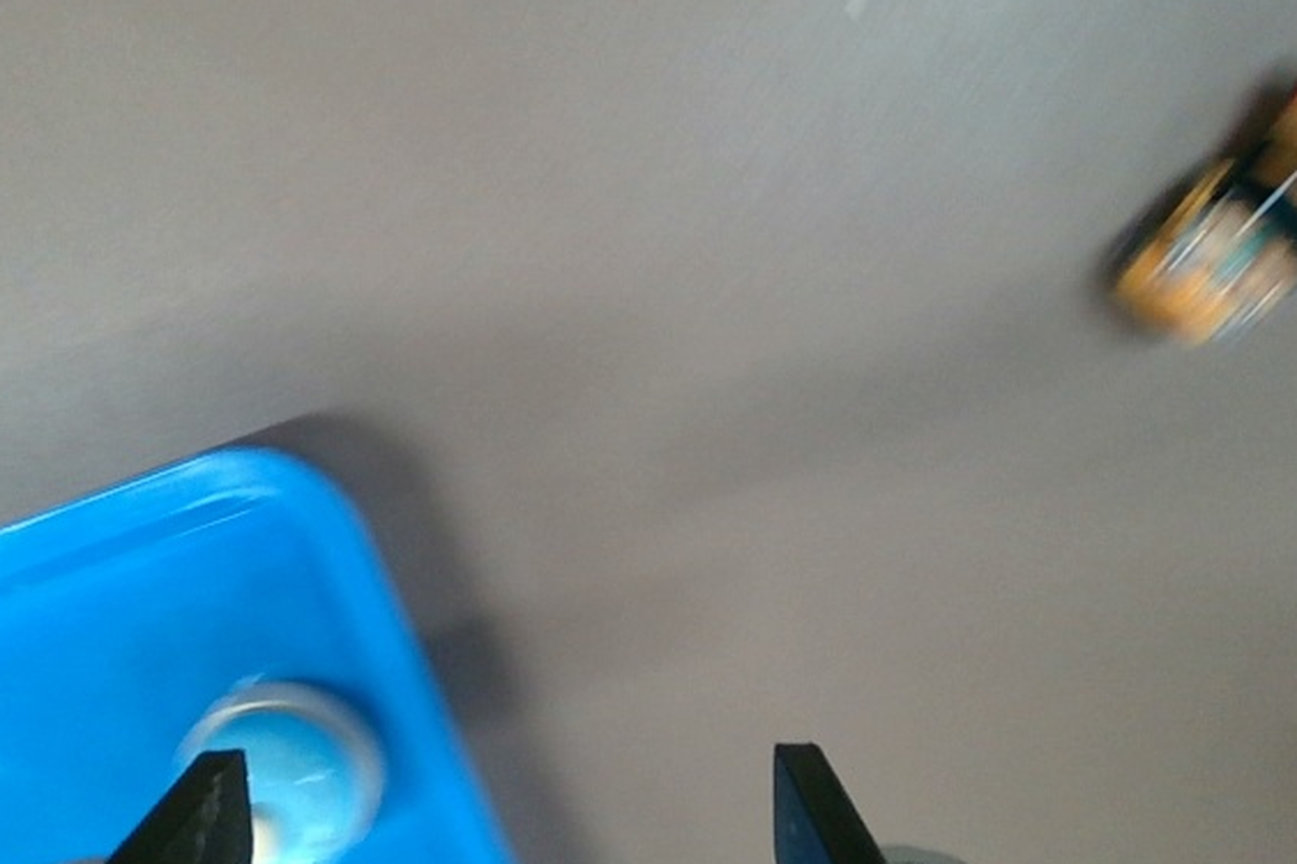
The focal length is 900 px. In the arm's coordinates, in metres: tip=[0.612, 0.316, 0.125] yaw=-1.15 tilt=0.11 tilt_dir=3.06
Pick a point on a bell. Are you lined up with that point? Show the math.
Bell: pixel (282, 777)
Spot straight below the gripper: (553, 539)
Offset right in the picture ≈ -0.081 m
Offset up in the picture ≈ -0.063 m
Picture right, in the arm's axes = (cos(yaw), sin(yaw)) = (cos(-1.15), sin(-1.15)) = (0.408, -0.913)
Picture up, in the arm's axes = (-sin(yaw), cos(yaw)) = (0.913, 0.408)
Move = offset right × picture right + offset up × picture up = -0.081 × (0.408, -0.913) + (-0.063) × (0.913, 0.408) = (-0.091, 0.048) m
Goal = tip + move = (0.612, 0.316) + (-0.091, 0.048) = (0.521, 0.364) m
Length of the move = √((-0.091)² + 0.048²) = 0.103 m
Lined up (within 0.02 m)? 0.103 ≥ 0.02, so no
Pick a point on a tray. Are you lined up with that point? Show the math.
Tray: pixel (61, 620)
Spot straight below the gripper: (553, 539)
Offset right in the picture ≈ -0.165 m
Offset up in the picture ≈ -0.027 m
Picture right, in the arm's axes = (cos(yaw), sin(yaw)) = (cos(-1.15), sin(-1.15)) = (0.408, -0.913)
Picture up, in the arm's axes = (-sin(yaw), cos(yaw)) = (0.913, 0.408)
Move = offset right × picture right + offset up × picture up = -0.165 × (0.408, -0.913) + (-0.027) × (0.913, 0.408) = (-0.092, 0.140) m
Goal = tip + move = (0.612, 0.316) + (-0.092, 0.140) = (0.520, 0.456) m
Length of the move = √((-0.092)² + 0.140²) = 0.168 m
Lined up (within 0.02 m)? 0.168 ≥ 0.02, so no
